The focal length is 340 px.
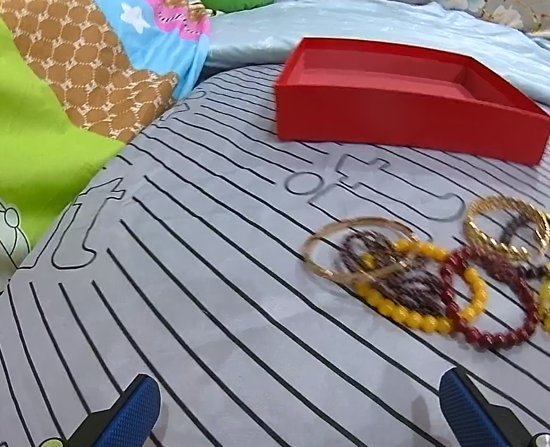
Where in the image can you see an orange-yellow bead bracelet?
(413, 318)

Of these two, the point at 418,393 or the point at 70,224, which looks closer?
the point at 418,393

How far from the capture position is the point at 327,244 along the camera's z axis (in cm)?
18.5

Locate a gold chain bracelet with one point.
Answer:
(508, 224)

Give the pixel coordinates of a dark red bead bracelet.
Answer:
(491, 296)

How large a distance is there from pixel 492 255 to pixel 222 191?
0.173m

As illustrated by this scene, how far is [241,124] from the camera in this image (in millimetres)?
311

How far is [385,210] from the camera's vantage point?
20.4cm

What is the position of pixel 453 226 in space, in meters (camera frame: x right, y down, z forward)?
(0.109, -0.001, 0.191)

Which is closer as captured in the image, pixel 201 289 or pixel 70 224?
pixel 201 289

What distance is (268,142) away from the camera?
280 millimetres

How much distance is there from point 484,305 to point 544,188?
0.516 ft

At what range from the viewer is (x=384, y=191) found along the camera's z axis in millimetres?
219

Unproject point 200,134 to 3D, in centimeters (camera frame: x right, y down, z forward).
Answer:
(-6.7, -8.1, 29.9)

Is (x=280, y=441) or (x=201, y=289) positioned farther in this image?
(x=201, y=289)

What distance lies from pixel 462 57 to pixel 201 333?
0.479 meters

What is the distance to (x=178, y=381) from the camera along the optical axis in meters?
0.130

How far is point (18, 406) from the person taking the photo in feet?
0.376

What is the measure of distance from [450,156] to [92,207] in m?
0.282

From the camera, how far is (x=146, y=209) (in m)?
0.221
